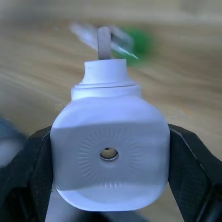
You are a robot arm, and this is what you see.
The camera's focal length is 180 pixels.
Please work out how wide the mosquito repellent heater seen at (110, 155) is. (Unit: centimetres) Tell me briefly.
I'd put it at 5 cm.
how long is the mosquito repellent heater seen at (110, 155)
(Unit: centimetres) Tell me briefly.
I'd say 9 cm.
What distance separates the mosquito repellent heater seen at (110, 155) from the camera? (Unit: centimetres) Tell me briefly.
It's roughly 9 cm from the lens.
